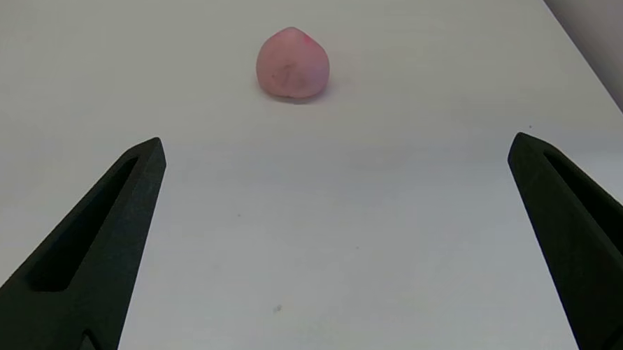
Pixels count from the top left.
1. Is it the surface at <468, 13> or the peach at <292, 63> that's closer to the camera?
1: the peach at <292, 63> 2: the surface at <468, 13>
1
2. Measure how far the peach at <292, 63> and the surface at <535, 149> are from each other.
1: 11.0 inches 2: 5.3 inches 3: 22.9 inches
1
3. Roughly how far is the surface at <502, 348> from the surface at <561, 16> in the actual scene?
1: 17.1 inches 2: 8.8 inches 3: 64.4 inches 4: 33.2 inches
1
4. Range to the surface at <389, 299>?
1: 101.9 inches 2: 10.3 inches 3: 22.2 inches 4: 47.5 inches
2
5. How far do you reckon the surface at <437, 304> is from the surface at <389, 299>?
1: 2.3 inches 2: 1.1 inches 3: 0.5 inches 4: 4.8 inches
2
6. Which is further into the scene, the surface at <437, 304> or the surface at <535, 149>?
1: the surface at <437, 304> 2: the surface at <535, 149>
1
